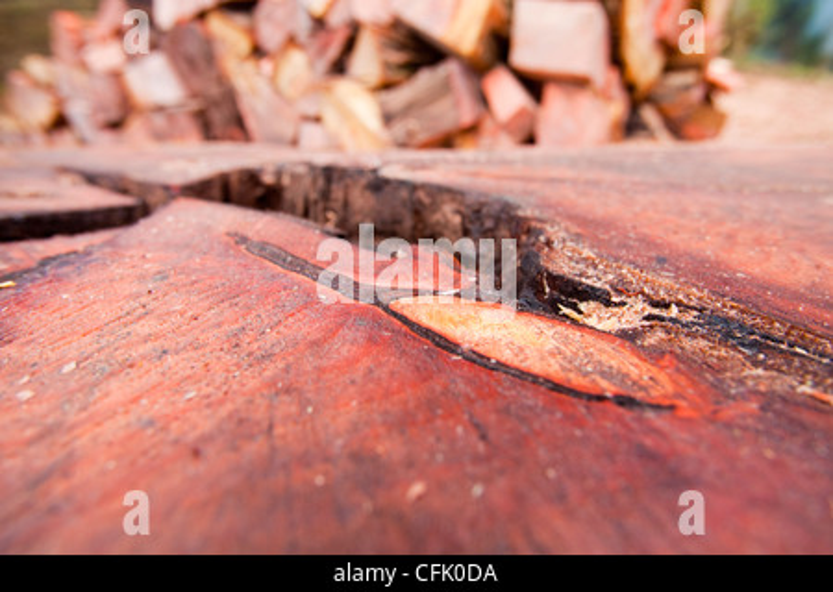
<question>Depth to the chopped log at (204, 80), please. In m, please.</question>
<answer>Close to 1.159 metres.</answer>
